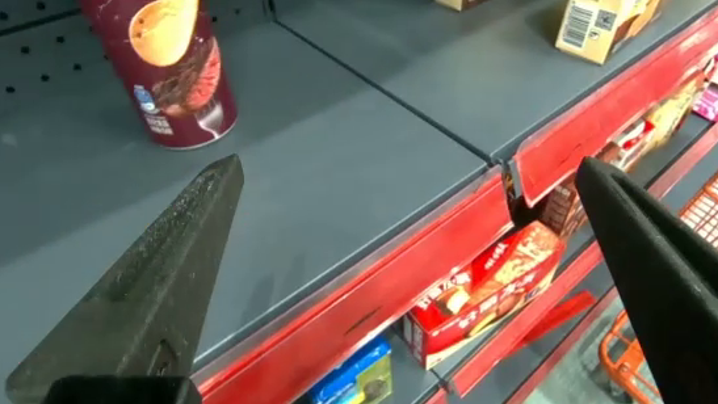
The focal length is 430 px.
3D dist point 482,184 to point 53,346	0.237 metres
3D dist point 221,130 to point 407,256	0.155 metres
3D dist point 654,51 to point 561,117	0.129 metres
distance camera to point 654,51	0.343 metres
